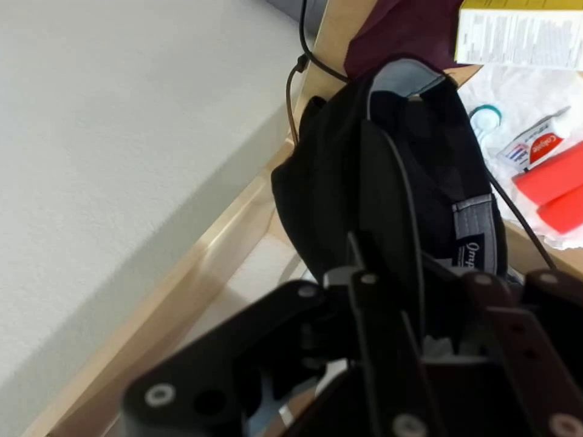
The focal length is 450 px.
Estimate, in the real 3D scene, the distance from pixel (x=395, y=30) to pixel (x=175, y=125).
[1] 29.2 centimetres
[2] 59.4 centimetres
2
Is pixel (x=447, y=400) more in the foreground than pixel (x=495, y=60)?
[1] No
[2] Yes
2
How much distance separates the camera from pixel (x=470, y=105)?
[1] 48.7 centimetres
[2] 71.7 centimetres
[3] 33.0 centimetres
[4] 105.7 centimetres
1
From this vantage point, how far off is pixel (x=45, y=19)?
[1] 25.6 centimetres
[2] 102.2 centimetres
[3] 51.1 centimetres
2
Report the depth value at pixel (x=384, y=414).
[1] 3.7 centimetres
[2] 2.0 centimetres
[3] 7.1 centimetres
3
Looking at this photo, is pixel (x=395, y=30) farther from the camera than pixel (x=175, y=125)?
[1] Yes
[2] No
2
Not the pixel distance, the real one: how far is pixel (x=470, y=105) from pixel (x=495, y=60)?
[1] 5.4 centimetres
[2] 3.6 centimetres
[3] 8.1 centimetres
3
